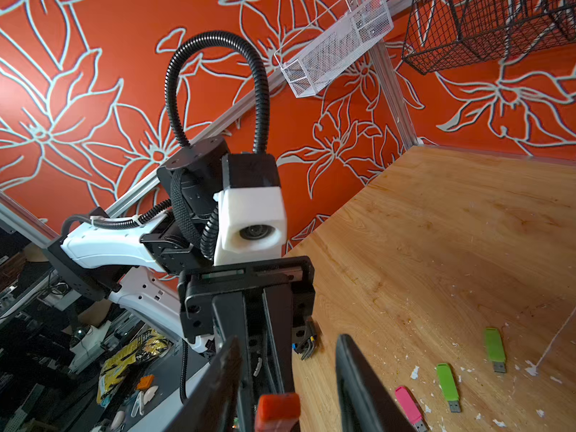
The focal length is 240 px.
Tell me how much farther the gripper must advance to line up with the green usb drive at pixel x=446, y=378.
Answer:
146 mm forward.
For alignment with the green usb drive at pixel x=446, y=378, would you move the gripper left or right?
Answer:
The green usb drive at pixel x=446, y=378? right.
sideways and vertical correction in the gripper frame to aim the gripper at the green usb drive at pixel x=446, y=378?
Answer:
It's 221 mm right and 263 mm down in the gripper's frame.
